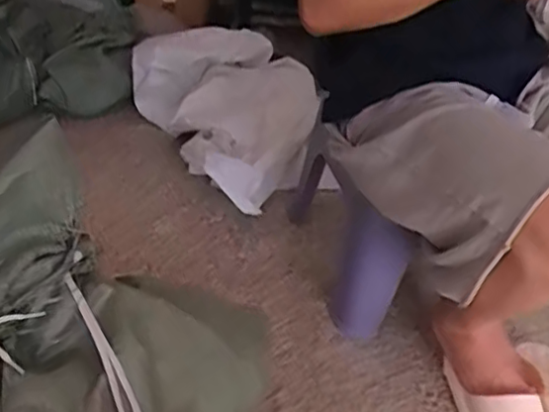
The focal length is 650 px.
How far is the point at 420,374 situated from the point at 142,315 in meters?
0.603

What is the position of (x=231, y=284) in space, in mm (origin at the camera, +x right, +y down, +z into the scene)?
(-78, 145, 1195)

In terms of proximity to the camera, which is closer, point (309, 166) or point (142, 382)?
point (142, 382)

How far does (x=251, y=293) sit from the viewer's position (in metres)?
1.195

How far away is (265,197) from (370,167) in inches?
16.83

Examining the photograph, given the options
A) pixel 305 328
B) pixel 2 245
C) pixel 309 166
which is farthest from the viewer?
pixel 309 166

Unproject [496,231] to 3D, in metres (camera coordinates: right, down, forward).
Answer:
(0.258, 0.029, 0.763)

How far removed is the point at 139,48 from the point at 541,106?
2.852 ft

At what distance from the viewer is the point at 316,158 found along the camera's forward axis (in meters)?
1.292

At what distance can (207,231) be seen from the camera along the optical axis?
49.76 inches

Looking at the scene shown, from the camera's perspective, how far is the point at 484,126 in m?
0.756

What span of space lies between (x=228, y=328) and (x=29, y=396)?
361 mm

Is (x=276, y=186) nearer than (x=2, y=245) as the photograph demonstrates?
No

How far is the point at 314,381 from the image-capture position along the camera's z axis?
1.059 meters

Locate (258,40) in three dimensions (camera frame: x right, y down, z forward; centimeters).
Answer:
(-3.7, -38.2, 149.8)

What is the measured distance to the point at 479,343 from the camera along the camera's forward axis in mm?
1030

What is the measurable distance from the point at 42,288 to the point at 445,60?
69.9 cm

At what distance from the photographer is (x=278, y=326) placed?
44.71 inches

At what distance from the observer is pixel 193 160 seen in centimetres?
131.6

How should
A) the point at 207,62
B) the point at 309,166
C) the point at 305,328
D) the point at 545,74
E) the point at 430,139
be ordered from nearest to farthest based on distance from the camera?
the point at 430,139 < the point at 545,74 < the point at 305,328 < the point at 309,166 < the point at 207,62

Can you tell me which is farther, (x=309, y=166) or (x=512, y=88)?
(x=309, y=166)

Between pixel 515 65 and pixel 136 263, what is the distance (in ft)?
2.383

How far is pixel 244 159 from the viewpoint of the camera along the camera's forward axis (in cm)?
131.8
